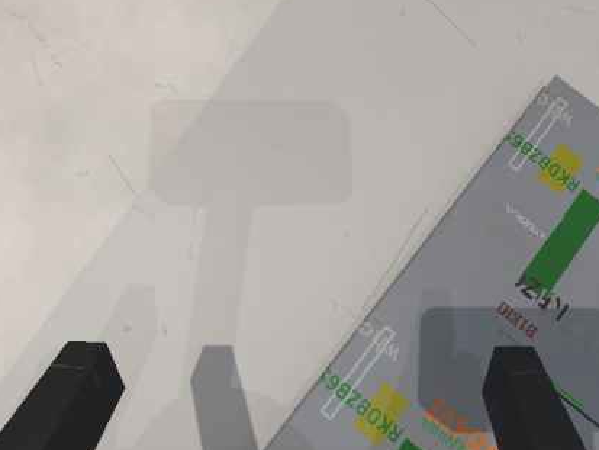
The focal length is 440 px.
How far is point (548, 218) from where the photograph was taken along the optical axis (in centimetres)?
14.7

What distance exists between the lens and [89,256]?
0.523 ft

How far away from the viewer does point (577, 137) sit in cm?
15.3

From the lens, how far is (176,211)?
160mm

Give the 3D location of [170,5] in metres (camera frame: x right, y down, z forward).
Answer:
(-0.049, -0.084, 0.177)

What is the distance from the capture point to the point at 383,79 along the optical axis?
168mm

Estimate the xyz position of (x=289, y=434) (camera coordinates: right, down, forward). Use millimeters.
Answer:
(-3, 65, 136)

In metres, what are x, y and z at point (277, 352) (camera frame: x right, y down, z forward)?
(-0.007, 0.043, 0.150)

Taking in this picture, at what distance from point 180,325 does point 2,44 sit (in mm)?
123

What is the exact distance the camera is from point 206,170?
0.162 metres

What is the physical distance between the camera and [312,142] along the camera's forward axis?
6.44 inches

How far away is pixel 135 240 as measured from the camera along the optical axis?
158mm

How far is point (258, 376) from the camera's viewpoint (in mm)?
148
